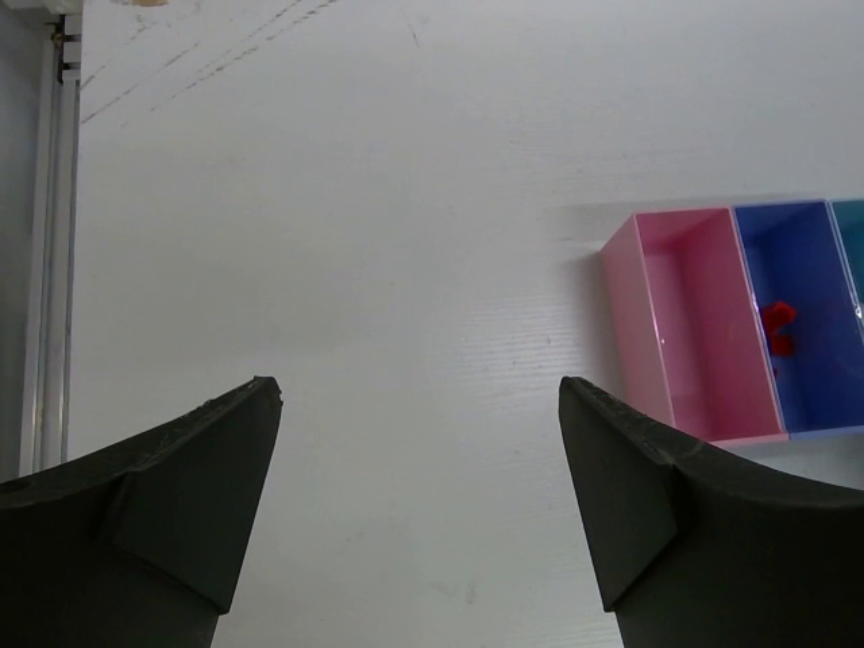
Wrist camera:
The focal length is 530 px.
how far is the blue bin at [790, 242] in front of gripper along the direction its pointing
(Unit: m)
Approx. 0.234 m
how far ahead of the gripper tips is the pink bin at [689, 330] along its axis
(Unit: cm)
Approx. 18.6 cm
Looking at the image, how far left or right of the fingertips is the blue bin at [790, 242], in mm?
288 mm to the right
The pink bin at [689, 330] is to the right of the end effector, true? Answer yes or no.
Yes
